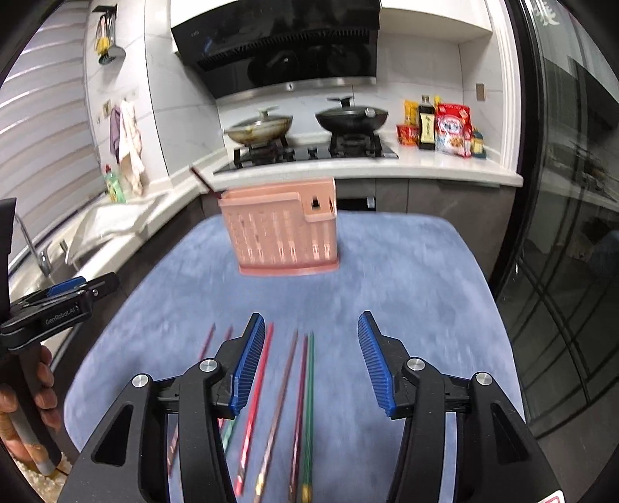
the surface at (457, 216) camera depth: 81.5 centimeters
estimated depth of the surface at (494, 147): 78.4 centimeters
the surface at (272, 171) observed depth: 81.1 centimeters
